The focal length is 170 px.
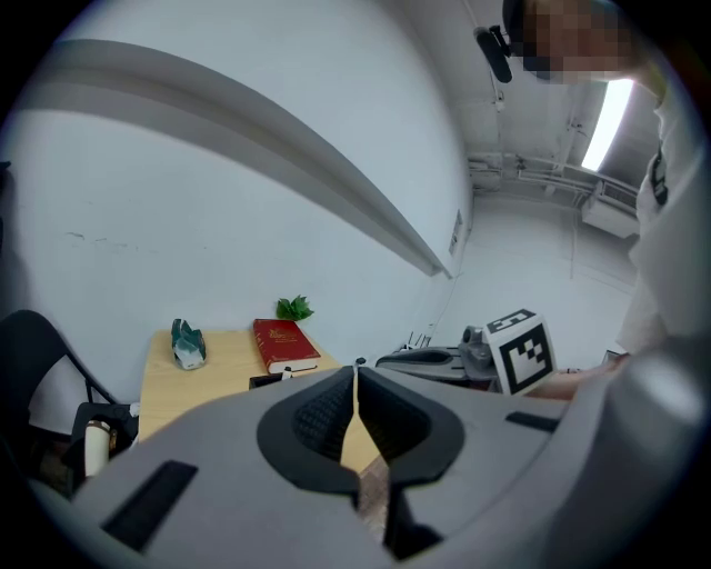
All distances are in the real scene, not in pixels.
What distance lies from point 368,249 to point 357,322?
0.516 meters

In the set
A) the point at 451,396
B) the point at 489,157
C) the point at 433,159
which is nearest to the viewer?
the point at 451,396

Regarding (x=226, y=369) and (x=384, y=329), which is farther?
(x=384, y=329)

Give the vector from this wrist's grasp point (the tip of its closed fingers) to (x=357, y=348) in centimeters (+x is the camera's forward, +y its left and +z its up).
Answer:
(116.5, 0.3, -45.2)

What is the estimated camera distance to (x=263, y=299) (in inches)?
25.37

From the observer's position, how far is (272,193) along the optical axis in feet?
1.785

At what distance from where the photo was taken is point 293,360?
18.91 inches

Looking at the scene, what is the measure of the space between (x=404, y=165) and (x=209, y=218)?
951 millimetres

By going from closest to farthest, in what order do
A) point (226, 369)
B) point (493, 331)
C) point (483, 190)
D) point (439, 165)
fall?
point (493, 331)
point (226, 369)
point (439, 165)
point (483, 190)

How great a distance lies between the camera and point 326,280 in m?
0.859

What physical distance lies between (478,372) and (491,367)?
0.016 meters

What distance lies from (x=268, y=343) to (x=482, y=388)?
58.0cm

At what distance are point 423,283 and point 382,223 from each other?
1.158 meters

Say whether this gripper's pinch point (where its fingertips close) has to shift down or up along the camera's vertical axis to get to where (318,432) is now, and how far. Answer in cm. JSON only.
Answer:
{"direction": "down", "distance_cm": 2.1}

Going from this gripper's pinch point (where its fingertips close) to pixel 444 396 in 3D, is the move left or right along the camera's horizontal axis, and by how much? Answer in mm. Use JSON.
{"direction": "right", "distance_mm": 34}

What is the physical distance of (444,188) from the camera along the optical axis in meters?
1.309

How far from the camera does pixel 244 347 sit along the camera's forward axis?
1.659ft

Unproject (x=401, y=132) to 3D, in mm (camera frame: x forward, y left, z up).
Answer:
(705, -243, 819)

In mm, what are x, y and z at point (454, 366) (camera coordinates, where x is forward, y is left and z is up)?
(155, -105, -88)

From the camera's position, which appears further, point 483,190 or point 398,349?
point 483,190

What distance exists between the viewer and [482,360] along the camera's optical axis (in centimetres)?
13.5

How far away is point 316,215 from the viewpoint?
703 mm

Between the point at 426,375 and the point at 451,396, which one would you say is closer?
the point at 451,396

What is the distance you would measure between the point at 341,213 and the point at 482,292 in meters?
2.408

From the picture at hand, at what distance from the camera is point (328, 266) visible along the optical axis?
2.758 feet

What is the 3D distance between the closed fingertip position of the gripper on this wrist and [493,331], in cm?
13.9

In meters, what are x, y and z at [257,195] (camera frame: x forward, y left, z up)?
(0.506, 0.354, 0.320)
